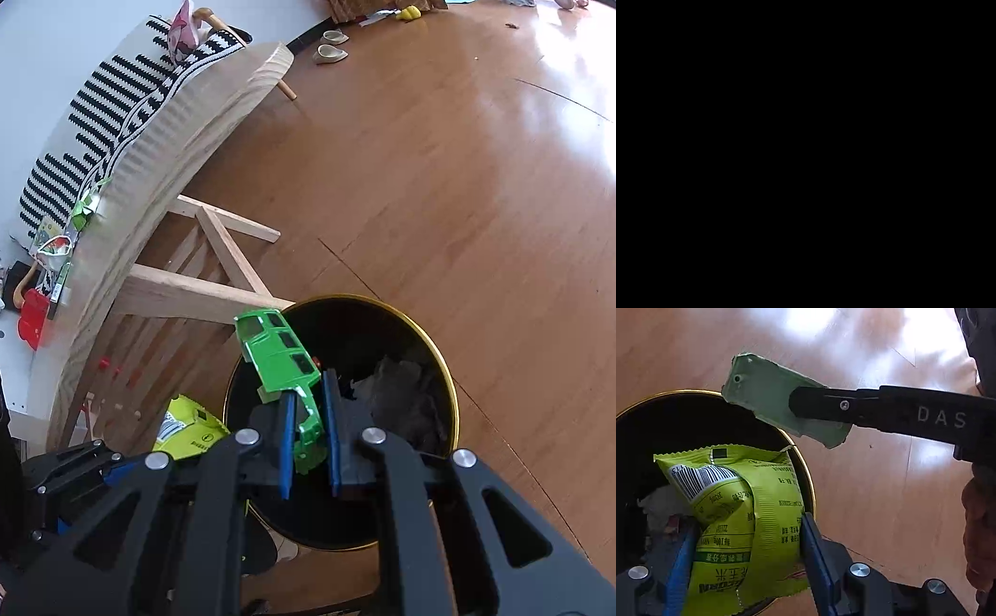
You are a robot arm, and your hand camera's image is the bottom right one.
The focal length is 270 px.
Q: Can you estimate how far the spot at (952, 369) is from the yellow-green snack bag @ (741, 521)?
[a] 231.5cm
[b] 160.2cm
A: b
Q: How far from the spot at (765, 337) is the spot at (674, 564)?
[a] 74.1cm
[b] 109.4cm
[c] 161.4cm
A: a
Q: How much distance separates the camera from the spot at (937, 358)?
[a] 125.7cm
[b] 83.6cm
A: a
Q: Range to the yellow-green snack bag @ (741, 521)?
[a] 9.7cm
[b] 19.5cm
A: a
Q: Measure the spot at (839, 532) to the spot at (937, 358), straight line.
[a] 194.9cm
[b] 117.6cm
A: b
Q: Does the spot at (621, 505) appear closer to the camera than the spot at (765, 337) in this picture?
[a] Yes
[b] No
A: a
